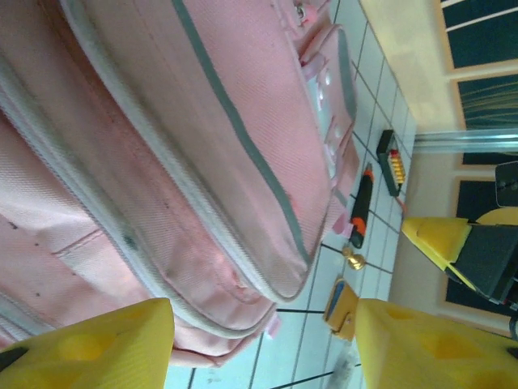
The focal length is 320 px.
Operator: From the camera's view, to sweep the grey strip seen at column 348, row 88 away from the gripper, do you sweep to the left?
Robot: no
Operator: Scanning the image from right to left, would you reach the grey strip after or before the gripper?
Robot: before
